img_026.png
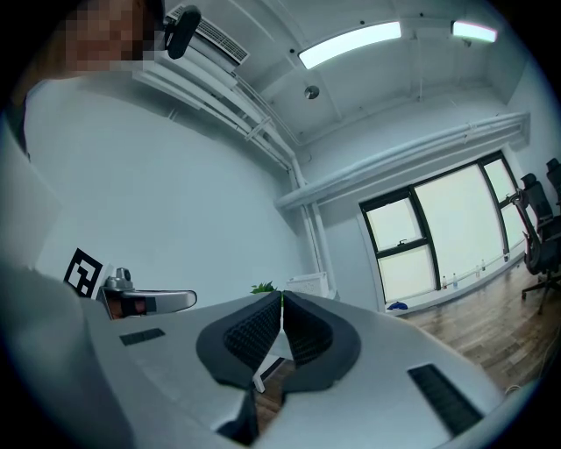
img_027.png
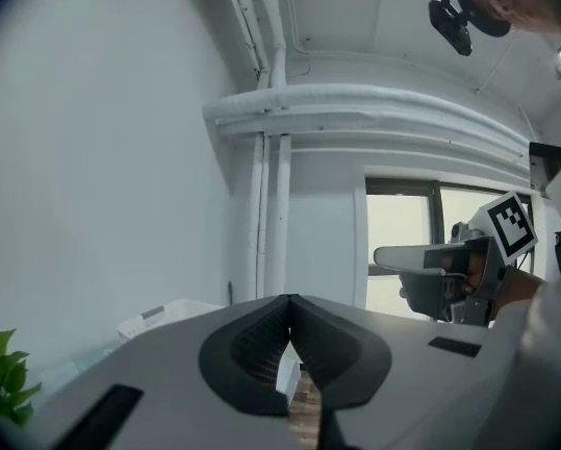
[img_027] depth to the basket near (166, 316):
37.2 cm
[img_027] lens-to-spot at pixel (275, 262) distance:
101.6 cm
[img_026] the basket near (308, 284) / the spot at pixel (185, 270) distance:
99.9 cm
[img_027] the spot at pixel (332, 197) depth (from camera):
119.7 cm
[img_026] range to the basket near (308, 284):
111.6 cm
